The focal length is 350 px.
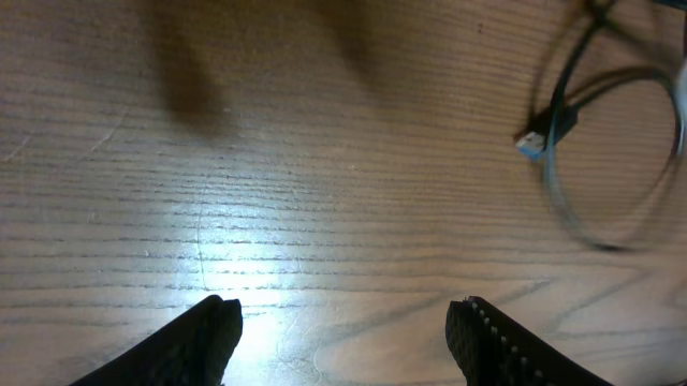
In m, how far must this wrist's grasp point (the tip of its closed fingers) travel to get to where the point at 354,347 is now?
0.123

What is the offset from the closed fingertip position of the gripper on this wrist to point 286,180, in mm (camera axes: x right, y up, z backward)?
(-25, 39, -59)

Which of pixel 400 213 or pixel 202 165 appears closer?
pixel 202 165

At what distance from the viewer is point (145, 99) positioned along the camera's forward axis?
126 millimetres

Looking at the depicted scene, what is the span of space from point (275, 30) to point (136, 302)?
0.426 ft

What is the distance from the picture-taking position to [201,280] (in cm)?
15.8

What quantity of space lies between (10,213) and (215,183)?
0.234ft

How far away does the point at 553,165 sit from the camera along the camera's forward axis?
20.2 centimetres

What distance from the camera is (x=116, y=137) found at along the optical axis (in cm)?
12.7

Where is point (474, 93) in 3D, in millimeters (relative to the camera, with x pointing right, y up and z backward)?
(63, 48, -169)

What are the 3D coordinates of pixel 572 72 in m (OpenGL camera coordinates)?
(0.120, 0.064, -0.183)

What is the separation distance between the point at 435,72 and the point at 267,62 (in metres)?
0.075

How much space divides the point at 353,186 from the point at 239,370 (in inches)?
4.56

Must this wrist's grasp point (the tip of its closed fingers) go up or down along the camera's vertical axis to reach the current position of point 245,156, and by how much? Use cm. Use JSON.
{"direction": "up", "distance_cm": 4.9}

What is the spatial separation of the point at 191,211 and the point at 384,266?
0.332ft

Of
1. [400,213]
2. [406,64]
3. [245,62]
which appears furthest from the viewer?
[400,213]

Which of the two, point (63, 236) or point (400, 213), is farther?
point (400, 213)

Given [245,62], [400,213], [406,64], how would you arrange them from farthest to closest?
1. [400,213]
2. [406,64]
3. [245,62]

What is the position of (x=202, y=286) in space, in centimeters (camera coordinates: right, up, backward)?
(-6.6, -4.3, -16.0)

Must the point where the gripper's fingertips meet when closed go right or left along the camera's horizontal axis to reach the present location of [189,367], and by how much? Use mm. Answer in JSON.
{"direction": "left", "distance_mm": 33}

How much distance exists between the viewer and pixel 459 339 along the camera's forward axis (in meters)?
0.097

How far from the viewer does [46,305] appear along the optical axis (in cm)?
14.0

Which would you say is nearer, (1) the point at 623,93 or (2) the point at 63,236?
(2) the point at 63,236

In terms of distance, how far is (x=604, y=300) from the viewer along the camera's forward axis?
0.272 m

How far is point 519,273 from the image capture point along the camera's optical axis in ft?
0.745

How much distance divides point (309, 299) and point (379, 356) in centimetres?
6.8

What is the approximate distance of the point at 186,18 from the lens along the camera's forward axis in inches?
4.77
